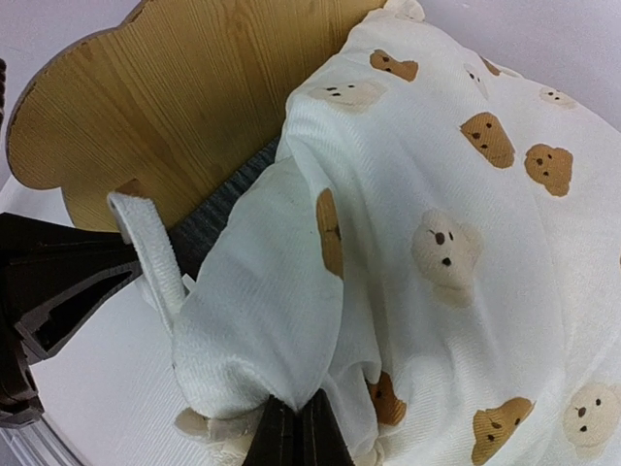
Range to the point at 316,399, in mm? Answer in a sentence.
From the lens, the point at 316,399 is about 83 mm away.
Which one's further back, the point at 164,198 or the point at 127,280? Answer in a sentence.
Of the pair the point at 164,198 and the point at 127,280, the one farther out is the point at 164,198.
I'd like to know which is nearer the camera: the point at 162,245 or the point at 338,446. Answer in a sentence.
Of the point at 162,245 and the point at 338,446, the one in front from the camera's view is the point at 338,446.
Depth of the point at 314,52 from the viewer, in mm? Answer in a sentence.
Along the camera's viewing axis, the point at 314,52 is 267 mm out.
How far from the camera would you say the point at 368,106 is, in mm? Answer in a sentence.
The distance between the lens and the point at 368,106 is 130 mm.
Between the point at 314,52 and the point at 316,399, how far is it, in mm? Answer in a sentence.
The actual distance between the point at 316,399 and the point at 314,52 is close to 276 mm.
